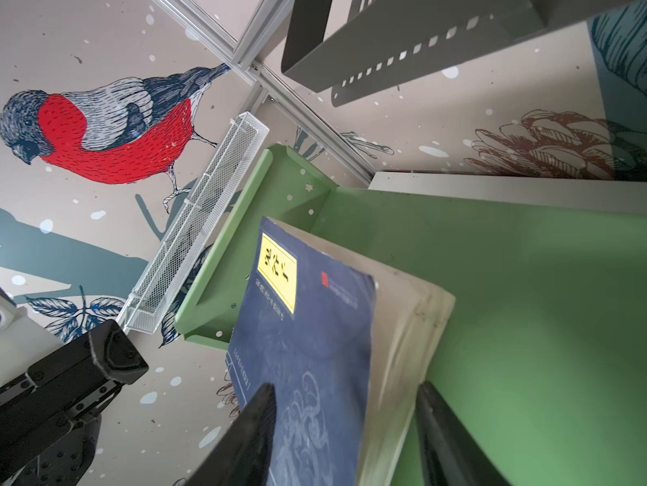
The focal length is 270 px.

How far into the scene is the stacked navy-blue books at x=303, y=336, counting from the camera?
About 15.7 centimeters.
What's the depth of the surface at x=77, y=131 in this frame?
About 53.7 centimeters.
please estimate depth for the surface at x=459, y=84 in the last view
About 36.9 centimeters.
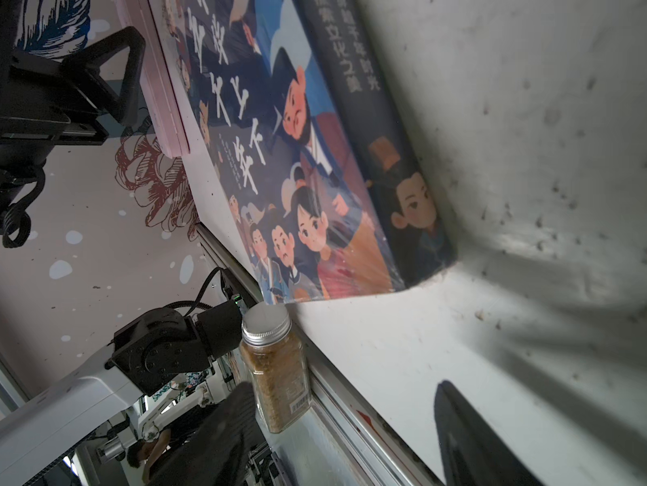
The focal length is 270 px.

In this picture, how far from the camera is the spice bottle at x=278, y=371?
About 24.5 centimeters.
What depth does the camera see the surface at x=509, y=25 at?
About 6.3 centimeters.
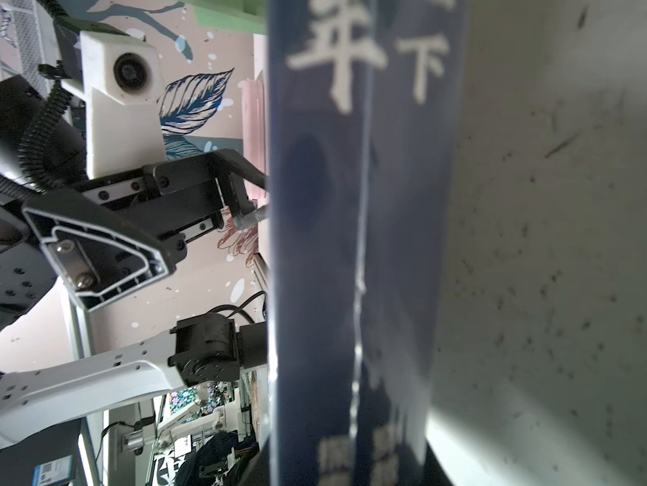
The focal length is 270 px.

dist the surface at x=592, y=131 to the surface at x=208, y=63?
About 71.2 centimeters.
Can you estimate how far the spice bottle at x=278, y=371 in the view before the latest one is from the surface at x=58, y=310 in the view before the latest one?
About 54.9 centimeters.
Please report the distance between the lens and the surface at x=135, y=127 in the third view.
About 19.8 centimeters.
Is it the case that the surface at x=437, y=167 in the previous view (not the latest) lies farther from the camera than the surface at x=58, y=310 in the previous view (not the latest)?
No.
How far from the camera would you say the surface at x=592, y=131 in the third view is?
About 7.3 centimeters.
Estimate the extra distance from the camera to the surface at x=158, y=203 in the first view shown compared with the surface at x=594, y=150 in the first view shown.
About 28.8 centimeters.
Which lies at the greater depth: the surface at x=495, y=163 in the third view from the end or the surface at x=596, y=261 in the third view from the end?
The surface at x=495, y=163 in the third view from the end.
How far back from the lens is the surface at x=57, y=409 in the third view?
About 36.1 centimeters.
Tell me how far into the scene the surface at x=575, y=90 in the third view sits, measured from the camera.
About 7.6 centimeters.
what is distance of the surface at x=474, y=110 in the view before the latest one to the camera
About 7.6 centimeters.
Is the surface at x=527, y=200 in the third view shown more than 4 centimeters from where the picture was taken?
Yes.
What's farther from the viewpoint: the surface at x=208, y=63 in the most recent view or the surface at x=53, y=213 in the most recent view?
The surface at x=208, y=63 in the most recent view.
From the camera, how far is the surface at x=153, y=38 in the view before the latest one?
About 37.3 centimeters.
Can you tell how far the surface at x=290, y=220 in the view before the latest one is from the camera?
About 14.3 centimeters.
